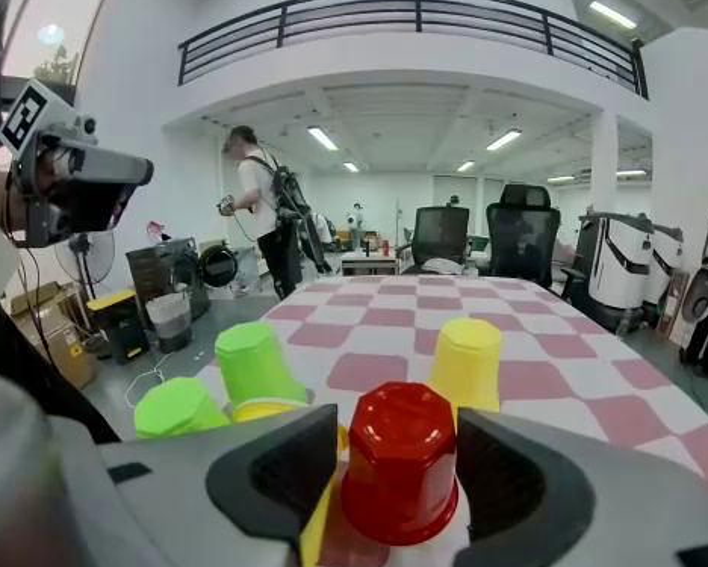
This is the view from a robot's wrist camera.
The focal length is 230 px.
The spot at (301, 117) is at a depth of 11.0 ft.
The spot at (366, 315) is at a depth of 1.2 ft.
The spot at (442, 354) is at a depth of 0.5 ft.
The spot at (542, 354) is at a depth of 0.7 ft.
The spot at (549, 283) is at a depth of 4.0 ft.
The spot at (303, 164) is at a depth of 17.0 ft.
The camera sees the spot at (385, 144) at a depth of 15.4 ft.
